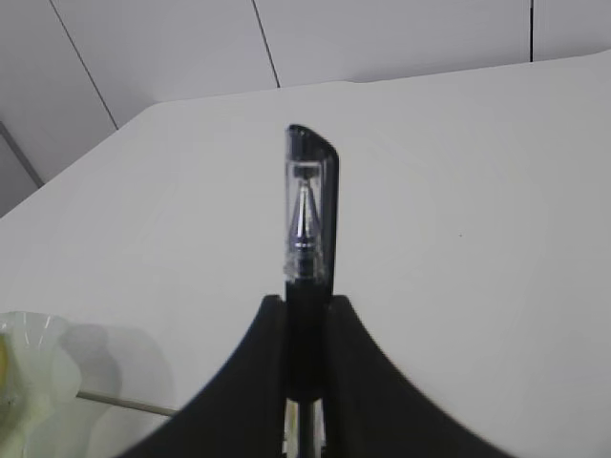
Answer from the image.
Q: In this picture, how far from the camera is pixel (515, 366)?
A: 29.3 cm
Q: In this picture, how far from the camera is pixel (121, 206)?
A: 63.1 cm
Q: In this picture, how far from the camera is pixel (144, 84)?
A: 97.4 cm
